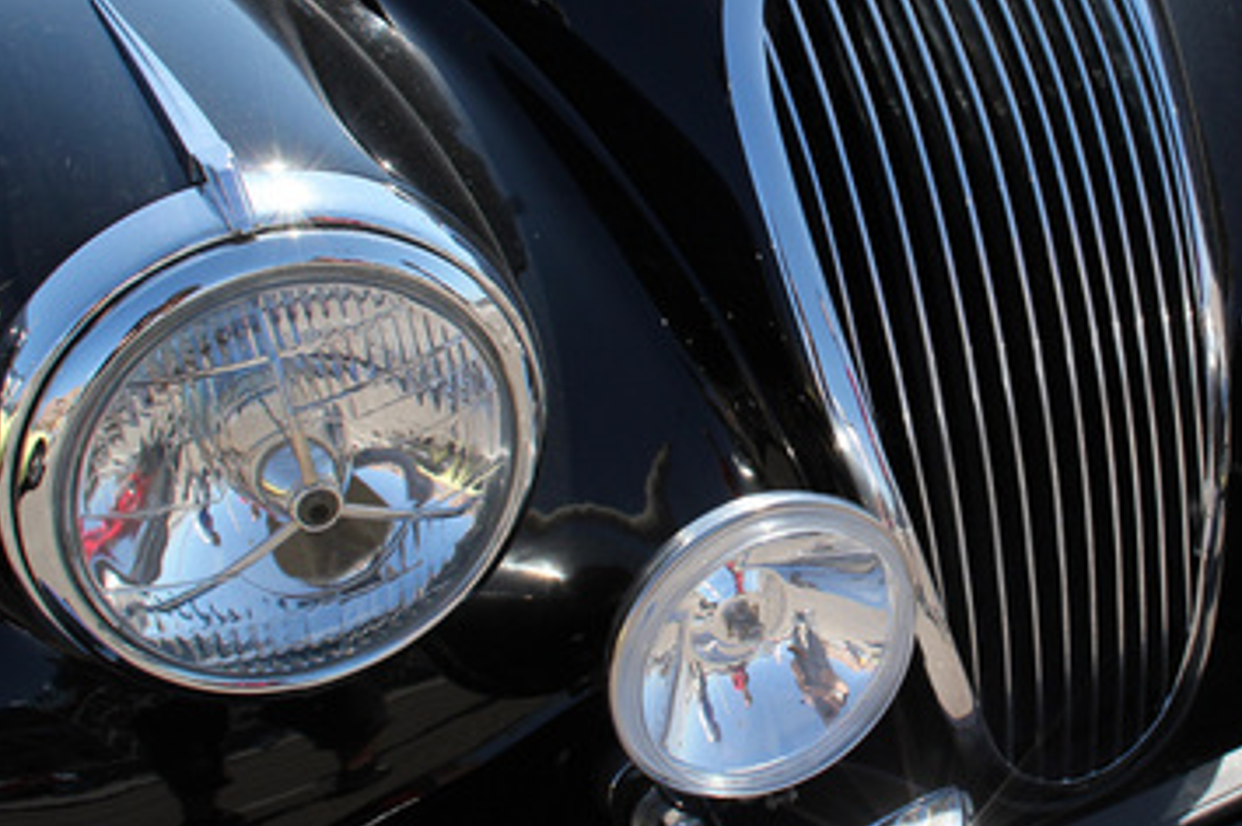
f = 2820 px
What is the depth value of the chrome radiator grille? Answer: About 120.3 centimeters
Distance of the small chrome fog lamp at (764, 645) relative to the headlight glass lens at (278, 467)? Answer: About 21.9 centimeters
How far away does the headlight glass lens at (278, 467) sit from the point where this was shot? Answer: About 101.2 centimeters
